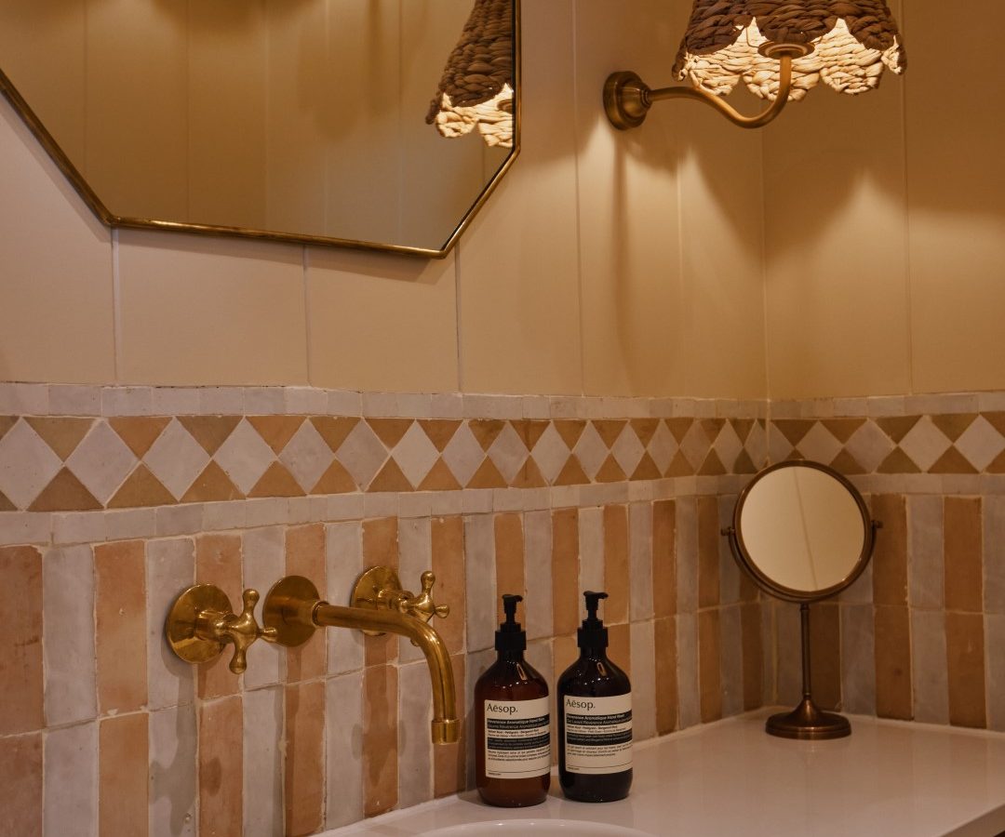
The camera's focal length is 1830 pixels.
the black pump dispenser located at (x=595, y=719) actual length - 0.21 metres
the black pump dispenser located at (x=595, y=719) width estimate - 0.07 metres
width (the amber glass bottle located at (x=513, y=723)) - 0.07 metres
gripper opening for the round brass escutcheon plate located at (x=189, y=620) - 0.07 metres
